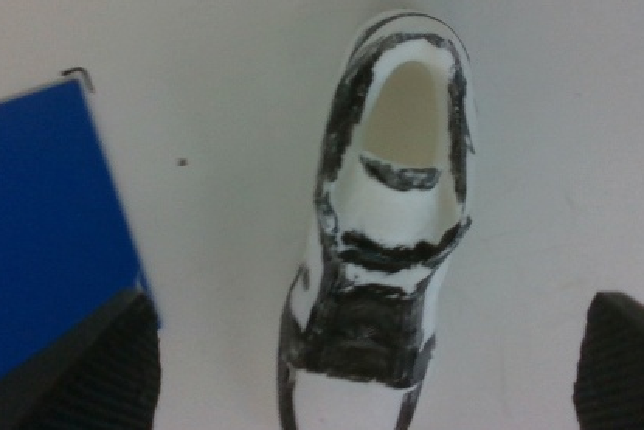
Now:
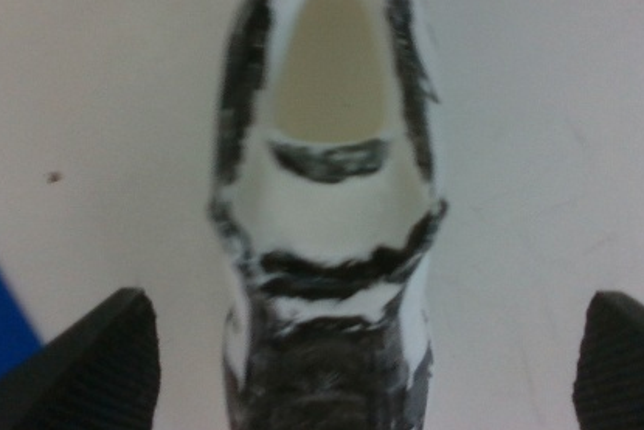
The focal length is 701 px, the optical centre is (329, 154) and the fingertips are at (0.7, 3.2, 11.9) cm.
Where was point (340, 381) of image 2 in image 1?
[375, 334]
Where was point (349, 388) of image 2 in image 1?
[380, 341]
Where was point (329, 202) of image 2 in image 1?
[396, 204]
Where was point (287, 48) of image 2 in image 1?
[377, 99]
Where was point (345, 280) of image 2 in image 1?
[395, 259]
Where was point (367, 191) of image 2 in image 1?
[420, 202]
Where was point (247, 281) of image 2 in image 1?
[330, 249]
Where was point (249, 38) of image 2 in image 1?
[354, 88]
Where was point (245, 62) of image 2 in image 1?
[350, 105]
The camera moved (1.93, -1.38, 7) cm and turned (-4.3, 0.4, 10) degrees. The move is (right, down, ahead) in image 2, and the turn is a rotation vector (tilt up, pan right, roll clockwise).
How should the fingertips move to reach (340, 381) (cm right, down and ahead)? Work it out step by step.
Match in image 1: (375, 334)
Lens distortion: small
Corrected for the turn = (375, 334) rotated by (4.3, -0.4, -10) degrees = (395, 269)
Shift in y = 269 - 381 = -112 px
Pixels from centre = 269 - 154 = 115 px
Depth = (focal length * move down - pixels from centre * move ahead) / shift = (701 * (-1.38) - 115 * 7) / (-112) = (-967.38 - 805) / (-112) = -1772.38 / (-112) = 15.8 cm
Right of the camera = (x - centre x) * depth / focal length = (340 - 329) * 15.8 / 701 = 0.2 cm
Down from the camera = (y - centre y) * depth / focal length = (381 - 154) * 15.8 / 701 = 5.1 cm
Offset = (right, down, depth) - fingertips = (0.2, 5.1, 15.8) - (0.7, 3.2, 11.9) = (-0.5, 1.9, 3.9) cm
Between the fingers? no
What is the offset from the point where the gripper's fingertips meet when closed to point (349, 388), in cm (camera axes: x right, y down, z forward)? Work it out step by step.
Match in image 1: (380, 341)
Lens distortion: small
Corrected for the turn = (380, 341) rotated by (4.3, -0.4, -10) degrees = (401, 275)
Shift in y = 275 - 388 = -113 px
Pixels from centre = 275 - 154 = 121 px
Depth = (focal length * move down - pixels from centre * move ahead) / shift = (701 * (-1.38) - 121 * 7) / (-113) = (-967.38 - 847) / (-113) = -1814.38 / (-113) = 16.1 cm
Right of the camera = (x - centre x) * depth / focal length = (349 - 329) * 16.1 / 701 = 0.5 cm
Down from the camera = (y - centre y) * depth / focal length = (388 - 154) * 16.1 / 701 = 5.4 cm
Offset = (right, down, depth) - fingertips = (0.5, 5.4, 16.1) - (0.7, 3.2, 11.9) = (-0.2, 2.2, 4.2) cm
Between the fingers? no
